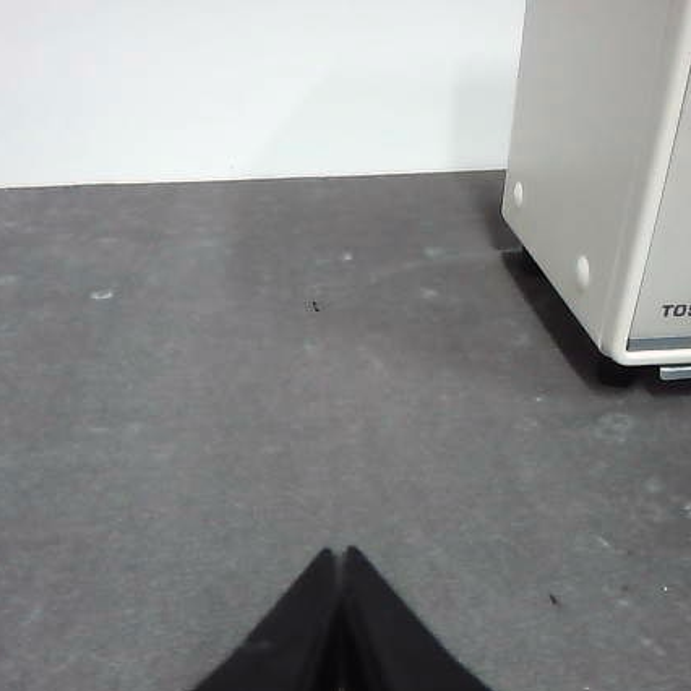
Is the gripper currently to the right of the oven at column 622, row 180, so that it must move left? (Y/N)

N

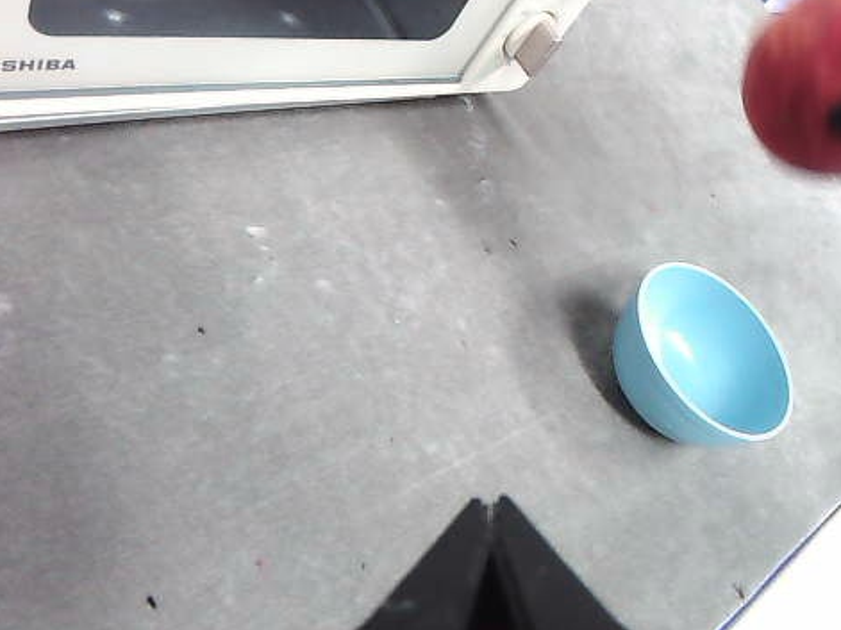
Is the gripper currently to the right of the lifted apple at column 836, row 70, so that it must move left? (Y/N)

N

